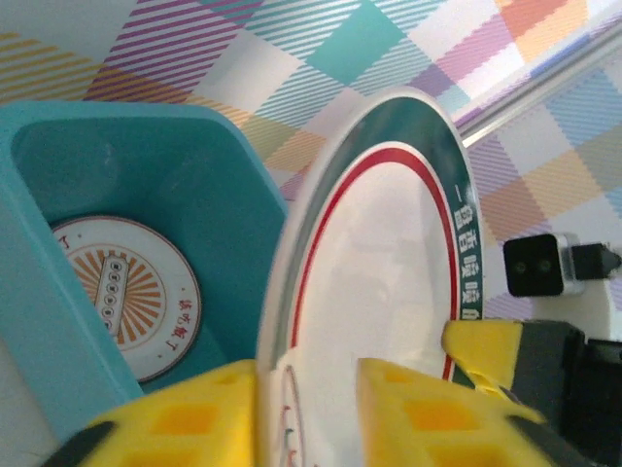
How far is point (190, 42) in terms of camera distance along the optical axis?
0.334 meters

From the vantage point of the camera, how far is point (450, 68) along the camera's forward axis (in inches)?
20.62

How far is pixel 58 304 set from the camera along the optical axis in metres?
0.205

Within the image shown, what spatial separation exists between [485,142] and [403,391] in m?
0.743

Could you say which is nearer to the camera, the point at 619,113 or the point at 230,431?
the point at 230,431

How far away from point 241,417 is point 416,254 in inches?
5.37

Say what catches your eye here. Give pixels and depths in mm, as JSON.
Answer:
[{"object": "plastic bin", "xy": [224, 195], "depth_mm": 404}]

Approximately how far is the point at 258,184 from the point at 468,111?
18.64 inches

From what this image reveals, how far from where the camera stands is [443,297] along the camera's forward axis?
20.4cm

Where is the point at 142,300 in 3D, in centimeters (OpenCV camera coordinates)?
(-17.0, 6.8, 39.6)

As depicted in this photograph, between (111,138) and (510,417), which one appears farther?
(111,138)

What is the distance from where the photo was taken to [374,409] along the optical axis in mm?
72

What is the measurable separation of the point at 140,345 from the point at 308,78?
0.337m

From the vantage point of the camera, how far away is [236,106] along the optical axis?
17.08 inches

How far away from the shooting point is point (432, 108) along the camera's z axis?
0.154 meters

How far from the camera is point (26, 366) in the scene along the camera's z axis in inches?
11.80

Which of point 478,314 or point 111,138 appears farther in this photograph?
point 111,138

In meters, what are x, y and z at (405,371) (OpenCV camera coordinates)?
(0.021, 0.029, 0.081)
